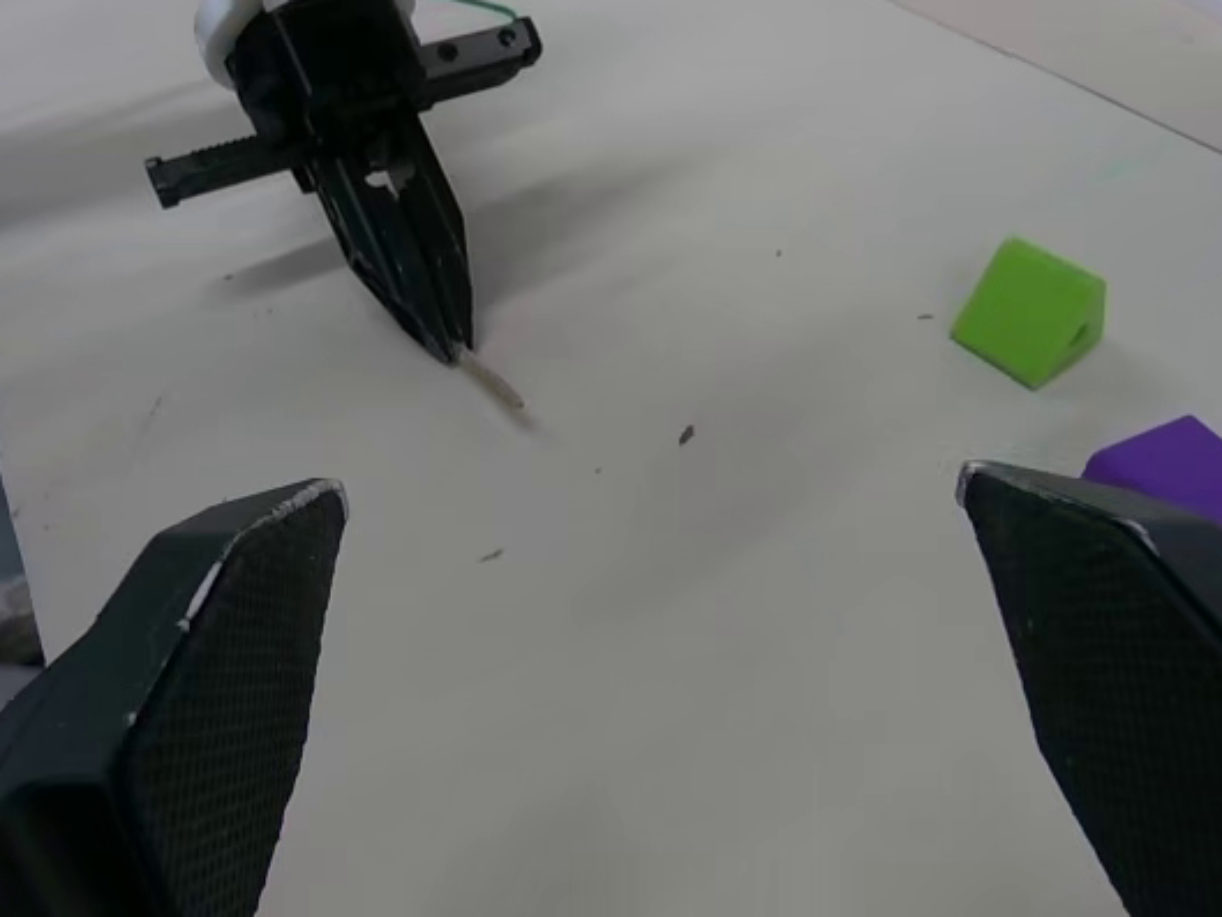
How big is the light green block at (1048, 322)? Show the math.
Real span ≈ 3.7 cm
Opposite edges: (980, 279), (1092, 350)
Apparent span = √((1092 - 980)² + (350 - 279)²) = 133 px
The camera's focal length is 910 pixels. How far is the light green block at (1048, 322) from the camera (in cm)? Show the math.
Depth = focal length × real span / apparent span = 910 × 3.7 / 133 = 25.3 cm
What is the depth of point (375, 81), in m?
0.255
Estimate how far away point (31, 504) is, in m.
0.245
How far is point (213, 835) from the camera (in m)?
0.067
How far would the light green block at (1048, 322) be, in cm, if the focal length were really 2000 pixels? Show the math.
Depth = focal length × real span / apparent span = 2000 × 3.7 / 133 = 55.6 cm
